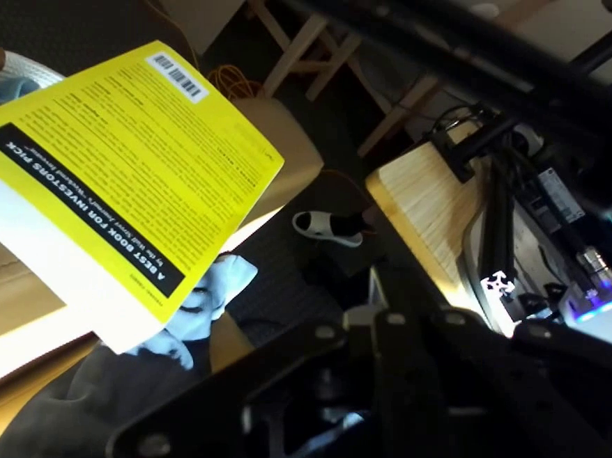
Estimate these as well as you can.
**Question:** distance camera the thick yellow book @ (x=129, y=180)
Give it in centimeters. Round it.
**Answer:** I'd estimate 30 cm.

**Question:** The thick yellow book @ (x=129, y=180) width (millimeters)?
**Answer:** 137 mm or so.

